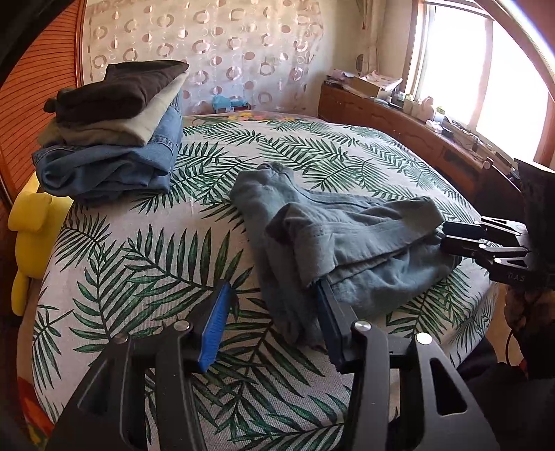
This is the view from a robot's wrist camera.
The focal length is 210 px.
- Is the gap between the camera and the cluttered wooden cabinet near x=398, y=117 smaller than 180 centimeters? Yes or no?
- yes
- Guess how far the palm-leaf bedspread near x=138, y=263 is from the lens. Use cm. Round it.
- ~15 centimeters
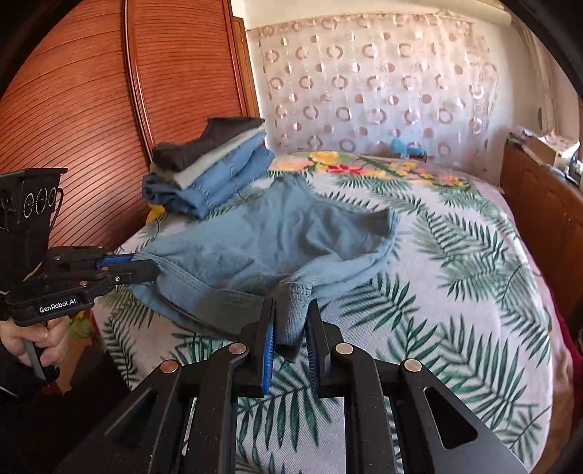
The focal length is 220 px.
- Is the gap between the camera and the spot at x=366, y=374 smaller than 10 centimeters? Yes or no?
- yes
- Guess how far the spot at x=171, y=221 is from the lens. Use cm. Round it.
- ~42 centimeters
